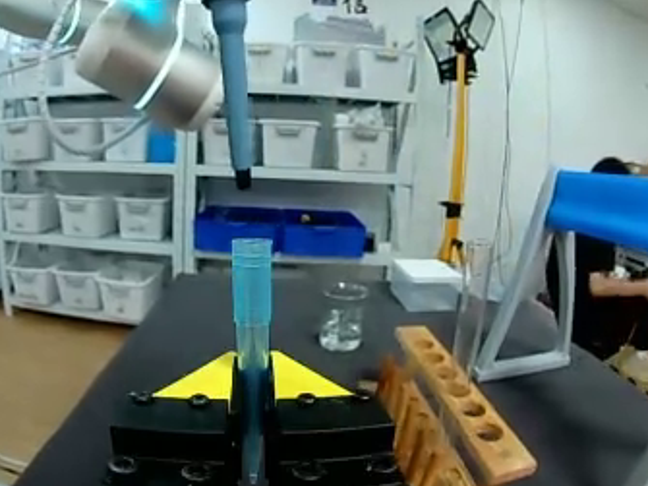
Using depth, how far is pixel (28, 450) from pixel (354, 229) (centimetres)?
170.7
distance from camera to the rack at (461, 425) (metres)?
0.262
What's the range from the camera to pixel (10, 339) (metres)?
1.683
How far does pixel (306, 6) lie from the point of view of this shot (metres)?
2.275
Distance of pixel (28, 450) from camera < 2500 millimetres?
yes
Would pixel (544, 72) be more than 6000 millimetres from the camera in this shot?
no
